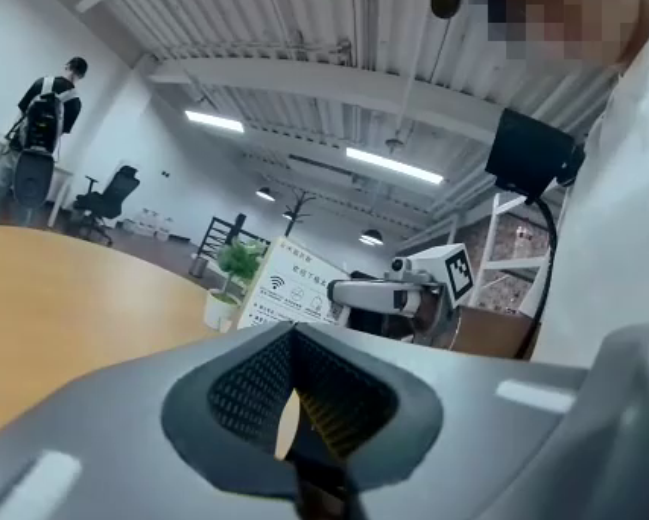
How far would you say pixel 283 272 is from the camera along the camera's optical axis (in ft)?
0.707

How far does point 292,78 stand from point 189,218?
13.880 feet

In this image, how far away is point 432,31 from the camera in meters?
1.233

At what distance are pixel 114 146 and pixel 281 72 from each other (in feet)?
9.777

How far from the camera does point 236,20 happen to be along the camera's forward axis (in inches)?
57.70

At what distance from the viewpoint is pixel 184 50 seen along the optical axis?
201.9 cm

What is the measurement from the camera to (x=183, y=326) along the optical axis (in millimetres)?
581

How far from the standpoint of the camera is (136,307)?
52.1cm

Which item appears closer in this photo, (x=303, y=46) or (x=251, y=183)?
(x=303, y=46)

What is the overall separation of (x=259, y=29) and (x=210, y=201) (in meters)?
4.181

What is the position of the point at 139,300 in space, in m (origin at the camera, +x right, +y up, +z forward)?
(-0.540, -0.146, 0.562)

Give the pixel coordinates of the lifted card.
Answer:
(301, 282)

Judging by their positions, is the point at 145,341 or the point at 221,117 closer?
the point at 145,341

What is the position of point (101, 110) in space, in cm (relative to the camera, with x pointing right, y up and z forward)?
(-339.0, 214.2, 200.5)

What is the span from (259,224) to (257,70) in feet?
10.475

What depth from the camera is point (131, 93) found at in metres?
2.220

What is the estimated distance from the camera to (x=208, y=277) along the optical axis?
3641 millimetres
